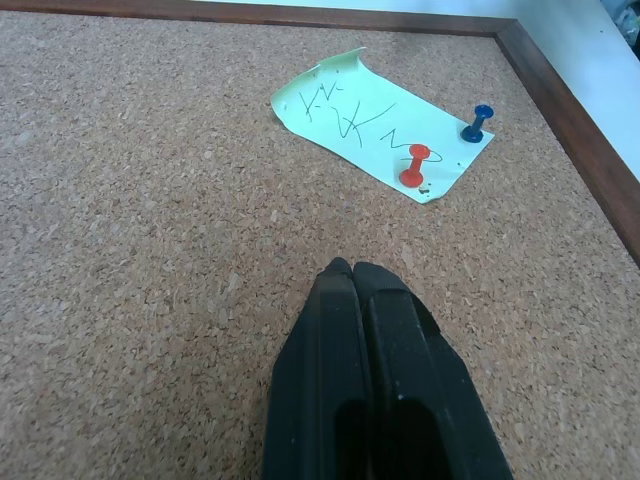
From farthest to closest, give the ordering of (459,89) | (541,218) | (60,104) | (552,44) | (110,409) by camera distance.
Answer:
(552,44) > (459,89) > (60,104) > (541,218) > (110,409)

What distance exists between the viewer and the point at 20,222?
0.374ft

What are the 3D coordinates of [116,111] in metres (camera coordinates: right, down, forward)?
(-0.078, -0.051, 0.148)

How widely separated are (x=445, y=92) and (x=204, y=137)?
105mm

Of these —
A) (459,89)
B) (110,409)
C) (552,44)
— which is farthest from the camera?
(552,44)

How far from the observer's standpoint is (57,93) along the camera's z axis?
153 mm

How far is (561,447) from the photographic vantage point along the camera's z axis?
0.087 meters

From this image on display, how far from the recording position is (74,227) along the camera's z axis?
4.49 inches

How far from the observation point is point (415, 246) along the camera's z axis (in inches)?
4.67

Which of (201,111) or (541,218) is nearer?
(541,218)

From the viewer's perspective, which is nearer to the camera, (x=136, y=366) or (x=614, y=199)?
(x=136, y=366)

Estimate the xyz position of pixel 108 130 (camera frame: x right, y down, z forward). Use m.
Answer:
(-0.077, -0.041, 0.141)

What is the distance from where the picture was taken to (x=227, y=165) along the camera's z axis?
13.4cm

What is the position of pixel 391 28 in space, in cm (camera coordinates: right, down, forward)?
(3.7, -11.2, 20.2)

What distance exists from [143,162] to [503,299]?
121 mm

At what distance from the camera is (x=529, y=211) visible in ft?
0.428

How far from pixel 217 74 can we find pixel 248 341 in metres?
0.123

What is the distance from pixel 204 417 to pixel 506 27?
23.7 cm

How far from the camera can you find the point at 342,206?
127mm

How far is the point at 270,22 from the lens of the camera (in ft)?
0.651

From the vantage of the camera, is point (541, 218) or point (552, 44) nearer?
point (541, 218)

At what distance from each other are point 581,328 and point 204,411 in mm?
99

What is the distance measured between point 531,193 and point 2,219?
0.169m
